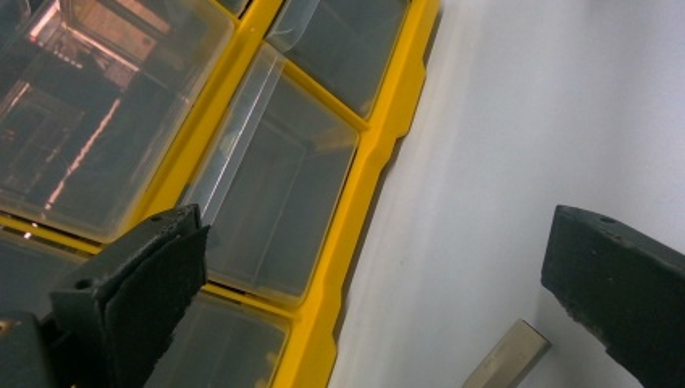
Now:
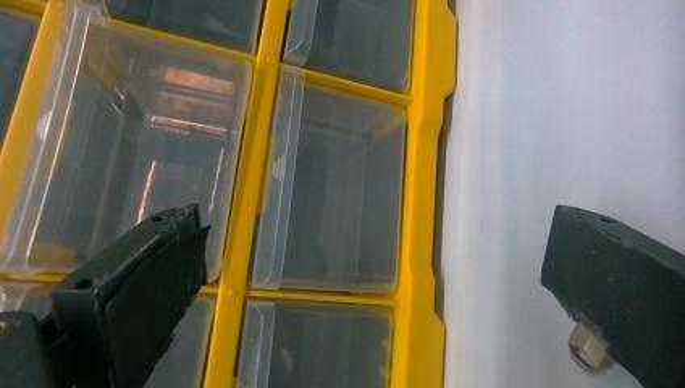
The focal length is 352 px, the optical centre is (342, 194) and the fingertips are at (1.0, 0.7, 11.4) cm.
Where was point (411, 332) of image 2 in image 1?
[306, 350]
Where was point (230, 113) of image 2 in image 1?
[192, 65]
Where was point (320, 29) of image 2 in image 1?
[310, 28]
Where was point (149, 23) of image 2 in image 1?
out of view
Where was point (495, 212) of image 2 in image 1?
[417, 255]
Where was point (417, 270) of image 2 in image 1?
[328, 291]
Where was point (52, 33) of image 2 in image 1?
out of view
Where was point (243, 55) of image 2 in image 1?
[227, 13]
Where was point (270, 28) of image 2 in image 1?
[264, 2]
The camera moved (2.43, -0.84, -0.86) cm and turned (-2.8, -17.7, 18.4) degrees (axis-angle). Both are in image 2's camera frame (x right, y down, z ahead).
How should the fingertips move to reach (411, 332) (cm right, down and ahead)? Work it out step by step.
In image 1: (306, 350)
Lens distortion: small
Without the rotation = (306, 350) rotated by (2.8, 17.7, -18.4) degrees = (464, 321)
Disparity in x = 464 - 411 = 53 px
Pixels from centre = 464 - 342 = 122 px
Depth = (focal length * move right - pixels from centre * move ahead) / disparity = (352 * 2.43 - 122 * (-0.86)) / 53 = (855.36 - (-104.92)) / 53 = 960.28 / 53 = 18.1 cm
Right of the camera = (x - centre x) * depth / focal length = (411 - 342) * 18.1 / 352 = 3.5 cm
Down from the camera = (y - centre y) * depth / focal length = (332 - 194) * 18.1 / 352 = 7.1 cm
Offset = (right, down, depth) - fingertips = (3.5, 7.1, 18.1) - (1.0, 0.7, 11.4) = (2.5, 6.4, 6.7) cm
Between the fingers? no
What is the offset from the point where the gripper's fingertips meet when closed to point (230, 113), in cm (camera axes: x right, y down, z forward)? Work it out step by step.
In image 1: (192, 65)
Lens distortion: small
Without the rotation = (192, 65) rotated by (2.8, 17.7, -18.4) degrees = (274, 92)
Disparity in x = 274 - 230 = 44 px
Pixels from centre = 274 - 342 = -68 px
Depth = (focal length * move right - pixels from centre * move ahead) / disparity = (352 * 2.43 - (-68) * (-0.86)) / 44 = (855.36 - 58.48) / 44 = 796.88 / 44 = 18.1 cm
Right of the camera = (x - centre x) * depth / focal length = (230 - 342) * 18.1 / 352 = -5.8 cm
Down from the camera = (y - centre y) * depth / focal length = (113 - 194) * 18.1 / 352 = -4.2 cm
Offset = (right, down, depth) - fingertips = (-5.8, -4.2, 18.1) - (1.0, 0.7, 11.4) = (-6.8, -4.9, 6.7) cm
Between the fingers? no
